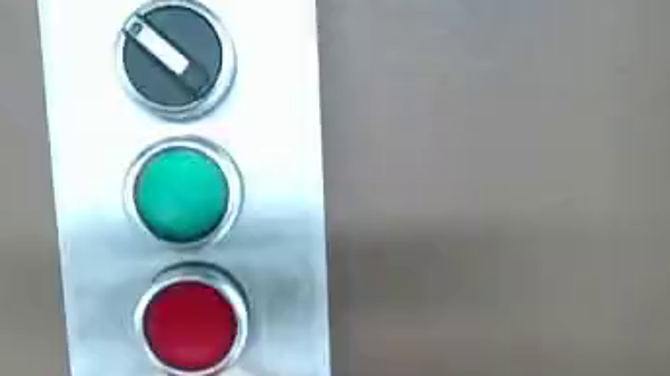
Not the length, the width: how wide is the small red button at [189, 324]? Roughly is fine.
1 inch
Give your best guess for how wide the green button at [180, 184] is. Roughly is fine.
1 inch
